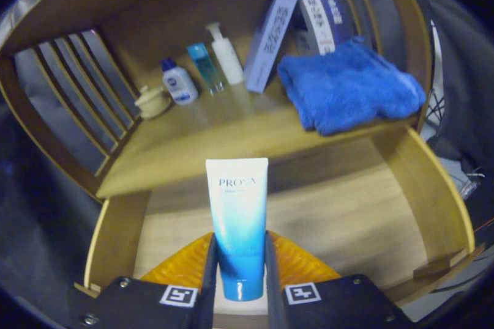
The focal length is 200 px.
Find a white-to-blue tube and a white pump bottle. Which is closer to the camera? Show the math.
White-to-blue tube: at (238, 220), depth ≈ 12.2 cm
White pump bottle: at (224, 55), depth ≈ 40.6 cm
Compare the depths: 12.2 < 40.6
Answer: white-to-blue tube
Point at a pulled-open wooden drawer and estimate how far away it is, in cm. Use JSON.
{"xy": [347, 220], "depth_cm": 27.5}
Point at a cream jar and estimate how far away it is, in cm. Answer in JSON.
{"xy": [152, 101], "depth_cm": 44.2}
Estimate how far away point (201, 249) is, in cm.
11.3
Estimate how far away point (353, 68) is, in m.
0.24
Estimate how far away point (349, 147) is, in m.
0.38
